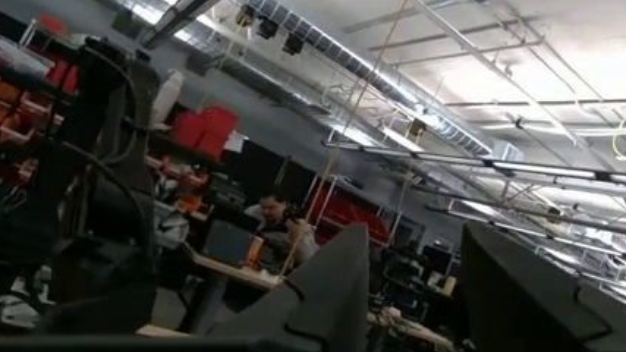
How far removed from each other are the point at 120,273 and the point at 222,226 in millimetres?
1988

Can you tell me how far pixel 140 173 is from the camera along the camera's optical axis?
21.08 inches

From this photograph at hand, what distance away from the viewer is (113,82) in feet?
2.019

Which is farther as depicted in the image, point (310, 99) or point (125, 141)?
point (310, 99)

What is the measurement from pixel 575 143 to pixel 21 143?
15.129ft

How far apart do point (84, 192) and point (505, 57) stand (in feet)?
13.245

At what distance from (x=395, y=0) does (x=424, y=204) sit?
2.507 m

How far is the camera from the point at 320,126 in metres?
5.458

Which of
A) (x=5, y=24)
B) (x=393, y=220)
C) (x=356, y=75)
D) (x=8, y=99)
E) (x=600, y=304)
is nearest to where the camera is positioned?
(x=600, y=304)

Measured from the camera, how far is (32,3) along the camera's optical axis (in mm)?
4545

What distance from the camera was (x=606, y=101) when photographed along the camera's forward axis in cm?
384.0

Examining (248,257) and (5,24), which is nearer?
(248,257)

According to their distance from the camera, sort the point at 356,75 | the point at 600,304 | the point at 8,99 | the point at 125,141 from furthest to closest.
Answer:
1. the point at 356,75
2. the point at 8,99
3. the point at 125,141
4. the point at 600,304

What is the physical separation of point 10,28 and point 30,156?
237.6 centimetres

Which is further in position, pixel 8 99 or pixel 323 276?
pixel 8 99

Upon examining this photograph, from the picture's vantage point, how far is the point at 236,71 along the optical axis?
5.198 meters

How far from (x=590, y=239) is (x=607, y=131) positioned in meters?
1.289

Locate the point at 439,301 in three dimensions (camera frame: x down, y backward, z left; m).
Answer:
(1.238, -4.597, -1.252)

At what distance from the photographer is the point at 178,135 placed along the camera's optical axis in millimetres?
2308

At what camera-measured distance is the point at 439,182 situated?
5.440 metres

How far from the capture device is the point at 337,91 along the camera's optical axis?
5.281 metres

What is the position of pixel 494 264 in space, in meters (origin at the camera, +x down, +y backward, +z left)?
(0.016, -0.081, -0.032)

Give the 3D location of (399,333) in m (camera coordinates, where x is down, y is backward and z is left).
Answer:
(0.995, -2.976, -0.553)
